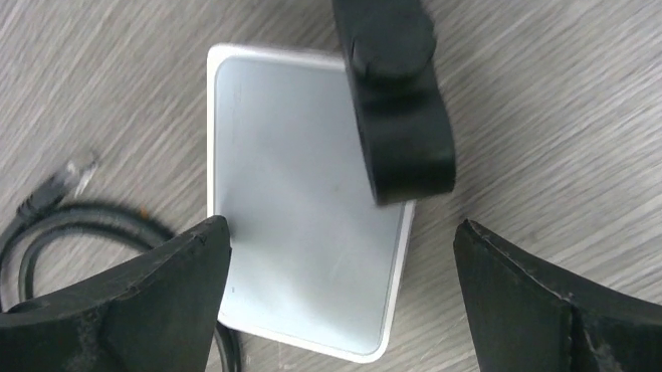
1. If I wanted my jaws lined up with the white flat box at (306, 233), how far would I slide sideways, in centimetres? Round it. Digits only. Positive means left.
1
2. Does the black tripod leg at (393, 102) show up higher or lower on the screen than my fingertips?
higher
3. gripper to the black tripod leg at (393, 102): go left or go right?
right
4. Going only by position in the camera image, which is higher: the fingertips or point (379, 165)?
point (379, 165)
